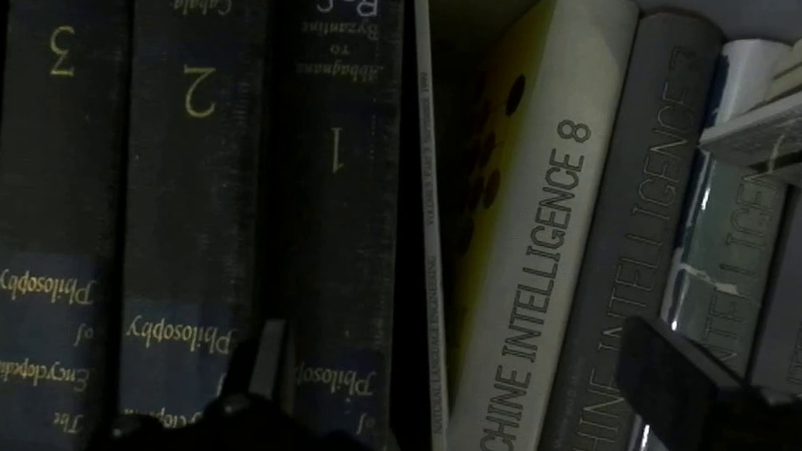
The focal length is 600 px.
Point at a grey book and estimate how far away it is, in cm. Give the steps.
Pixel: (634, 216)
Endpoints: (588, 237), (672, 256)
Span in pixels = √((672 − 588)² + (256 − 237)²) = 86 px
True span ≈ 3.7 cm
Depth = focal length × true span / span in pixels = 600 × 3.7 / 86 = 25.8 cm
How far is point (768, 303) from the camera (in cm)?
26.1
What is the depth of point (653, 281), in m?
0.260
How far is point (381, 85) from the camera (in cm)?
20.1
